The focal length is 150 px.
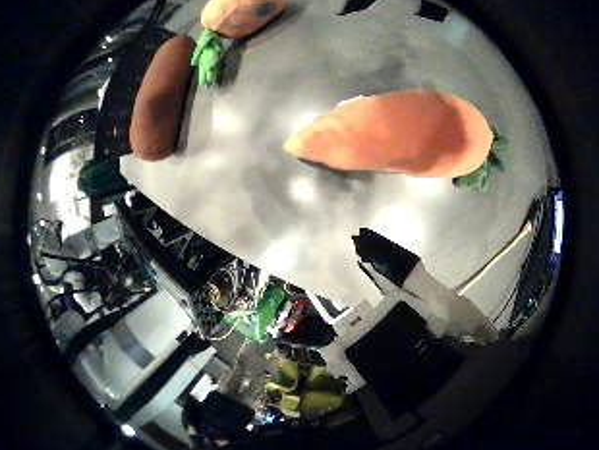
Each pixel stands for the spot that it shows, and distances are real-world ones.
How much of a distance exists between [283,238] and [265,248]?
30 mm

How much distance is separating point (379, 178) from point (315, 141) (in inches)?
2.78

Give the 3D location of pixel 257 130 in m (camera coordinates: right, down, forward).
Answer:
(-0.044, -0.101, 0.133)

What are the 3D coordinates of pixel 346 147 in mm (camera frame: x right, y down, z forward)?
(30, -48, 82)

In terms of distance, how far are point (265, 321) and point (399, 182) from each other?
1148 mm

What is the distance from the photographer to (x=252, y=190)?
0.521 ft

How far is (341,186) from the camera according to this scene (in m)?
0.13

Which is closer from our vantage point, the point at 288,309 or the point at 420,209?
the point at 420,209

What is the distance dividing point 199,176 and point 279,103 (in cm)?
14.5

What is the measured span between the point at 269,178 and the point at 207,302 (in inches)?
11.28

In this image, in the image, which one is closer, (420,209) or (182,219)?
(420,209)

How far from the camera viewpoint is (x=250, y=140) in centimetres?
13.9

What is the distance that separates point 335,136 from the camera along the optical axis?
0.266 ft

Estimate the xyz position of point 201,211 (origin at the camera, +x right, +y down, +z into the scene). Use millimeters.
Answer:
(-149, -20, 195)

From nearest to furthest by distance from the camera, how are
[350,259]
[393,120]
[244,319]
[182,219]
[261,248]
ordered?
[393,120]
[350,259]
[261,248]
[182,219]
[244,319]

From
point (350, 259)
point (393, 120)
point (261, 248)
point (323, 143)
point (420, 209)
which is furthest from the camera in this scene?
point (261, 248)

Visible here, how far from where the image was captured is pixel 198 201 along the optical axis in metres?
0.19

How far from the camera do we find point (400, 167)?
77mm

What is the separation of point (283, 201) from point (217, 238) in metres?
0.13

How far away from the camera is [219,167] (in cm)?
16.1

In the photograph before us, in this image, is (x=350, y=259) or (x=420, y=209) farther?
(x=350, y=259)

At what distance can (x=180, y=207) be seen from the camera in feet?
0.69

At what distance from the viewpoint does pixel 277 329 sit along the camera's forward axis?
990 mm
